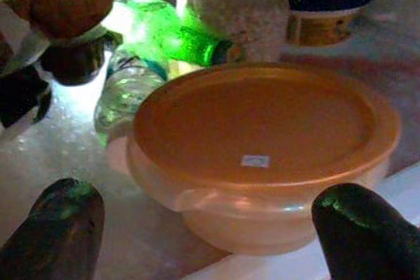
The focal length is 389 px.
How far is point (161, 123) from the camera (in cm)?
20.1
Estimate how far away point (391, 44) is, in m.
0.379
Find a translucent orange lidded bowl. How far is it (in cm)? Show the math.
Location: (259, 150)
Endpoints: (127, 159), (389, 159)
Size in pixels = 389 − 127 = 262 px
True size ≈ 11.9 cm
Distance from the camera = focal length × true size ÷ size in pixels = 389 × 11.9 ÷ 262 = 17.7 cm
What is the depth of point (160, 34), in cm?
33.1
